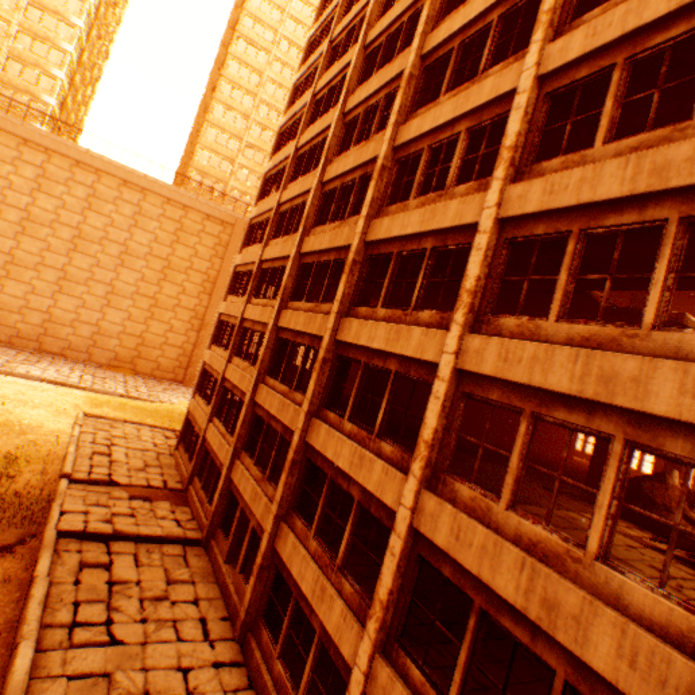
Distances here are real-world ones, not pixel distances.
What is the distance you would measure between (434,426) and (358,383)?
10.8 feet

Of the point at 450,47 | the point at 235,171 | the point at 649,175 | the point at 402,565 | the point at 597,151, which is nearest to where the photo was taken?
the point at 649,175

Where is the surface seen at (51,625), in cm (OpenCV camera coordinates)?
(-726, 677, 1081)

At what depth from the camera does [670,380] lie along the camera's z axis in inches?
207

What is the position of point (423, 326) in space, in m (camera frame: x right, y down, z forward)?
(1.66, -0.49, 9.53)

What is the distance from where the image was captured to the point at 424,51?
41.2 feet

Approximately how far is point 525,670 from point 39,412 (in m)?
26.8

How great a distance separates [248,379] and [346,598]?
1030 cm

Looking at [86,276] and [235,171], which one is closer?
[86,276]

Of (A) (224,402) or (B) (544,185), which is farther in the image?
(A) (224,402)

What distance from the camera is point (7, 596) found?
11772 millimetres

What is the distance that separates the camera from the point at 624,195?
627 centimetres

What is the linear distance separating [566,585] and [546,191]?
19.8 feet

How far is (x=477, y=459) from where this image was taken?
757 centimetres

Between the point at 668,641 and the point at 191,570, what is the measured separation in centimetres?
1394

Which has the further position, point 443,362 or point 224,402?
point 224,402

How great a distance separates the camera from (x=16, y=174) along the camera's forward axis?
35310mm

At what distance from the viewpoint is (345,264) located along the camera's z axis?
1286cm

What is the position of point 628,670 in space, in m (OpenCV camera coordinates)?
(3.03, 3.47, 4.97)

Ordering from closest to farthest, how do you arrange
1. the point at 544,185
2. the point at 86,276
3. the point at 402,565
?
the point at 544,185 → the point at 402,565 → the point at 86,276

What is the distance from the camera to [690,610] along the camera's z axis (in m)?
4.80

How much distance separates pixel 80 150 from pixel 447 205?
40686mm

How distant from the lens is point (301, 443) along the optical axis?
12483 millimetres
